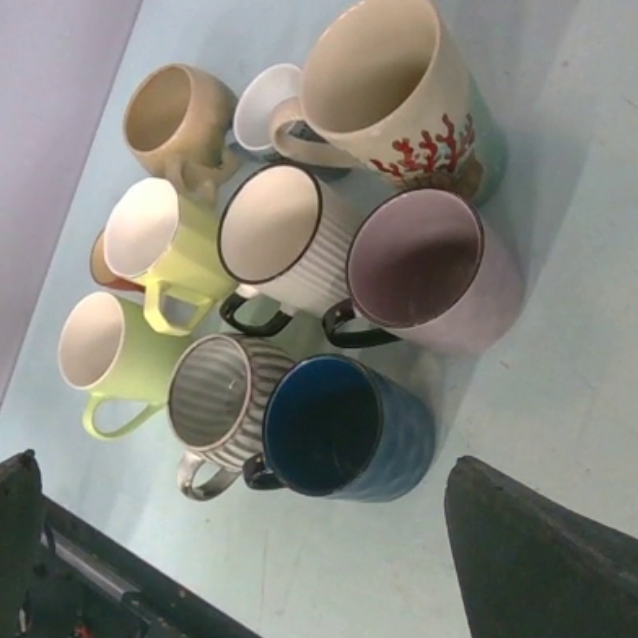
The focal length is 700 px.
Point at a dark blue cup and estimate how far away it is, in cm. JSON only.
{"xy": [347, 423], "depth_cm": 49.4}
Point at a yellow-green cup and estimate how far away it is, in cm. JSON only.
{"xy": [116, 362], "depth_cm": 55.6}
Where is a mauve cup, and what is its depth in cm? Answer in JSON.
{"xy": [433, 272], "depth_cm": 48.0}
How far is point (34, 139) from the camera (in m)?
0.842
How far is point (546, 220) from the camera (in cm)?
46.0
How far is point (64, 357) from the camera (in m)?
0.589
